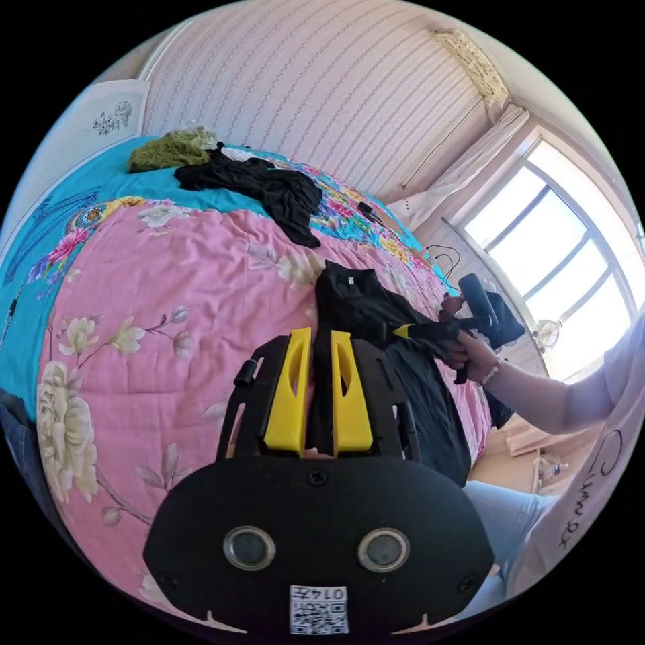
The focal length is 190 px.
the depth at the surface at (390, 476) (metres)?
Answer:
0.045 m
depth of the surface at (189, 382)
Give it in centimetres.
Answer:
19.3 cm
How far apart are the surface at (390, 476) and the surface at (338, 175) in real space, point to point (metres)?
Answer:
1.984 m
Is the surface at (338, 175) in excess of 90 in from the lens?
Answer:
No
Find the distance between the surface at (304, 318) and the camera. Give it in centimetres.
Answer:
35.0 cm
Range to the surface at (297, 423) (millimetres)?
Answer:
67 mm
